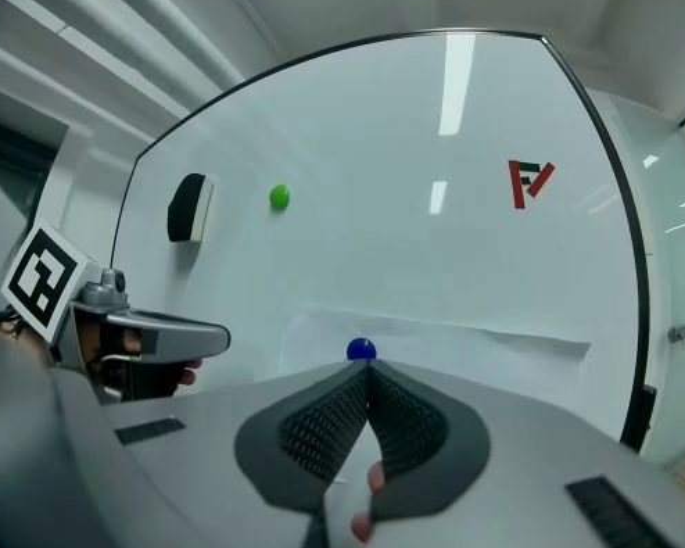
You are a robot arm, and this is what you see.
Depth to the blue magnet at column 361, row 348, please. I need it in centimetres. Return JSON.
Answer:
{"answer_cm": 20.0}
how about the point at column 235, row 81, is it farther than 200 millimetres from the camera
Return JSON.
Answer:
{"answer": true}
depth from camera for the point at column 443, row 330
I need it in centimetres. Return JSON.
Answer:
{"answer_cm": 18.0}
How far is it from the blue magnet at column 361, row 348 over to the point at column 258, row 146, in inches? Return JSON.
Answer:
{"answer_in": 12.8}
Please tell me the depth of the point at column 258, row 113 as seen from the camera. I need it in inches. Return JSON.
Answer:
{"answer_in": 11.9}
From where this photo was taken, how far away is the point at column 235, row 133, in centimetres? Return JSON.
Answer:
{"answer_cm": 31.7}
